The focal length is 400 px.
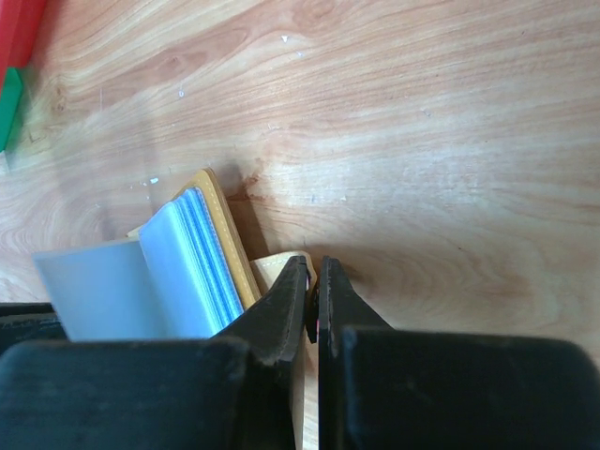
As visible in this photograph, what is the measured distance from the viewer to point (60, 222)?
1.076ft

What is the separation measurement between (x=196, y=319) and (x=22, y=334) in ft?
0.352

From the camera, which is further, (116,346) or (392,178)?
(392,178)

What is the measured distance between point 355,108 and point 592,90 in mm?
65

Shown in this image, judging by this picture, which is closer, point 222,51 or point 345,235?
point 345,235

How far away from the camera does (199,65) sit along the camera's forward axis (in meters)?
0.180

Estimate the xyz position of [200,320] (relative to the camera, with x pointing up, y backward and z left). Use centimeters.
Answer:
(-4.1, -17.4, 4.3)

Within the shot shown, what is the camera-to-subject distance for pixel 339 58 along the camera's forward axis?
0.436 feet

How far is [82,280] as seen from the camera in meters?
0.184

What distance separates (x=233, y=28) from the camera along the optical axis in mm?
162

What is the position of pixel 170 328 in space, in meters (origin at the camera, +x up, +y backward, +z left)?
(-0.049, -0.190, 0.061)

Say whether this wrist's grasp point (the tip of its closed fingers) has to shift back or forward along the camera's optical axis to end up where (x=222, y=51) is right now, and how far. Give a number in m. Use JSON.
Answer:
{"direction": "forward", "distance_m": 0.019}

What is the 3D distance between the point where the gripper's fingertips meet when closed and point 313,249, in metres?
0.012

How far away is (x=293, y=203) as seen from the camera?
0.519 ft

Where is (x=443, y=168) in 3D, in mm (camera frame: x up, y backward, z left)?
(17, -117, -42)

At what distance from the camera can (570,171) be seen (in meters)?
0.096

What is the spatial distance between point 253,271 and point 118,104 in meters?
0.138

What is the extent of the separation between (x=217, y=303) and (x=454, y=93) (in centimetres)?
11.8

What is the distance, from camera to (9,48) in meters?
0.258

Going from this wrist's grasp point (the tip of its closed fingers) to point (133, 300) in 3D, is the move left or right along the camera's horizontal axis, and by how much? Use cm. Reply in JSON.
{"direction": "left", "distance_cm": 7.5}

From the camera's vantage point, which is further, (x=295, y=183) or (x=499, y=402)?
(x=295, y=183)

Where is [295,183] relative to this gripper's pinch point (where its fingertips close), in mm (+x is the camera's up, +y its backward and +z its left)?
(33, -6, 0)

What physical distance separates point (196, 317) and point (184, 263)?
24mm

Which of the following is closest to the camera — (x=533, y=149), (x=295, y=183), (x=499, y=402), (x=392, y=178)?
(x=499, y=402)

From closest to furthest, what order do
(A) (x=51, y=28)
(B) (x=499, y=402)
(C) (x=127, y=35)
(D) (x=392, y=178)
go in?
(B) (x=499, y=402)
(D) (x=392, y=178)
(C) (x=127, y=35)
(A) (x=51, y=28)

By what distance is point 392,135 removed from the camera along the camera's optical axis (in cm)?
12.6

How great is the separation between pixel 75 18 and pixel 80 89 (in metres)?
0.042
